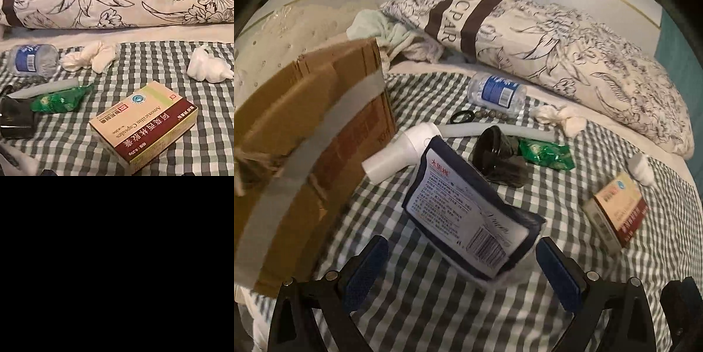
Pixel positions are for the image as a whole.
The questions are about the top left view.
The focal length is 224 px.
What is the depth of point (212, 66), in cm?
29.3
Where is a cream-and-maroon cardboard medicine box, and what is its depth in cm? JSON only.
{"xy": [143, 121], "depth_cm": 24.0}
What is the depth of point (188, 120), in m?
0.244
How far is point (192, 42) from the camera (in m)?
0.394
